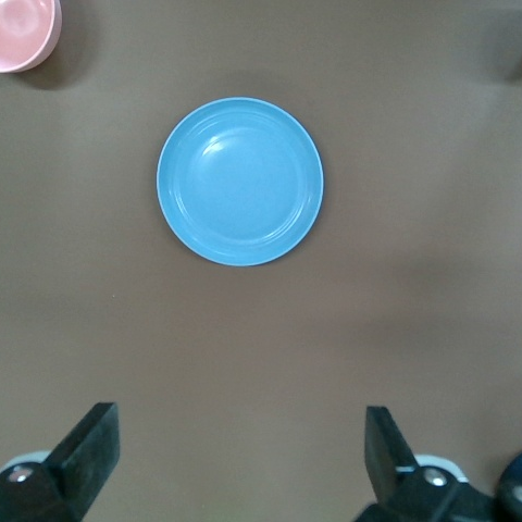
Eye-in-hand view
Checking alignment with the blue plate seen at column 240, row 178: does the arm go left or right?
Answer: left
End effector frame, image vertical: up or down toward the blue plate?
Answer: up
What forward advance puts the fingertips level with the blue plate?
Answer: 374 millimeters
